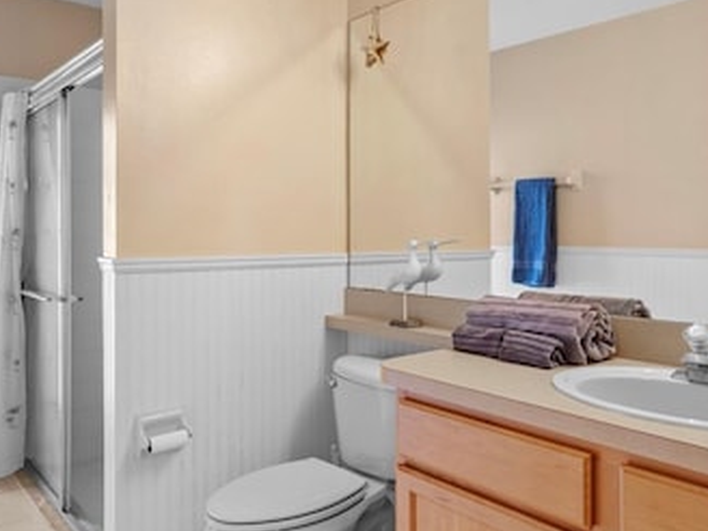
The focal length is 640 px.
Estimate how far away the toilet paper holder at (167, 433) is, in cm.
201.8
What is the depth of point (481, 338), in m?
1.679
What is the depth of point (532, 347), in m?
1.568
